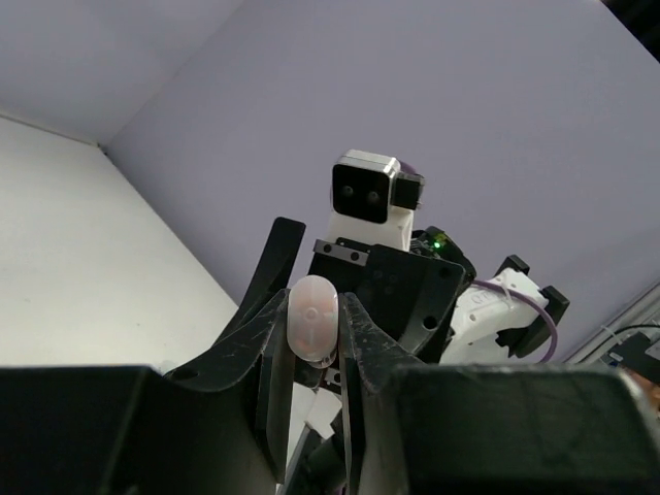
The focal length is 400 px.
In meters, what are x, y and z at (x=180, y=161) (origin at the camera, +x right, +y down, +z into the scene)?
(-0.341, -0.206, 0.901)

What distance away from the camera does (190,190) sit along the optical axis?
0.90 m

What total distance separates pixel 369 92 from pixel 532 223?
0.43 metres

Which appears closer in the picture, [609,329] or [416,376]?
[416,376]

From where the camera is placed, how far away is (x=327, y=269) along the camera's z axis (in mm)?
280

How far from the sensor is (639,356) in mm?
804

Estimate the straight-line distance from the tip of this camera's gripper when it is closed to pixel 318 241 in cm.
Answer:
13.3

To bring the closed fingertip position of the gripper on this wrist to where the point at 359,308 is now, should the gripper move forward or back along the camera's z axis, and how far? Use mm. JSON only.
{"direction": "back", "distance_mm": 28}

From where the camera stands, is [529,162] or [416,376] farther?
[529,162]

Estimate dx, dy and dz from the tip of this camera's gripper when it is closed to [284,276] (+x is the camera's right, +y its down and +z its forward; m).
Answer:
(-0.025, -0.002, 0.103)

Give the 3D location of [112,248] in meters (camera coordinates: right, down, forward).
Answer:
(-0.337, -0.008, 0.613)

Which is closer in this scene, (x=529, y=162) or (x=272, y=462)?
(x=272, y=462)

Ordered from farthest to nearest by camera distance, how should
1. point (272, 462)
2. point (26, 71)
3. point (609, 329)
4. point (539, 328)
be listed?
point (609, 329), point (26, 71), point (539, 328), point (272, 462)

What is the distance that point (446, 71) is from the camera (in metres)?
0.82

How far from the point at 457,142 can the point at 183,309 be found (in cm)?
61.8

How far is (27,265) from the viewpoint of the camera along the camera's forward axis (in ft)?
1.46

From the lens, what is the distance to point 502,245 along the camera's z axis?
32.56 inches

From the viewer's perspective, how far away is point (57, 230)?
1.752ft

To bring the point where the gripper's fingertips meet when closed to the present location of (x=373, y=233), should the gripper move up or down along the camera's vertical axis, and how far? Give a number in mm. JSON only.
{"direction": "up", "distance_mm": 30}

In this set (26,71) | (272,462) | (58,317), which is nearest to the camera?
(272,462)

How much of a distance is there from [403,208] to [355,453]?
25.5 cm

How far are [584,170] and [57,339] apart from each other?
2.993 ft

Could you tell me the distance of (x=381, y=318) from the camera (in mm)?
253

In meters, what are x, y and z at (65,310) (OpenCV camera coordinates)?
(-0.296, 0.064, 0.442)

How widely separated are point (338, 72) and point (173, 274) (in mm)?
532

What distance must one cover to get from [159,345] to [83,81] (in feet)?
1.78

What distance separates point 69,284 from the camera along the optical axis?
0.48 metres
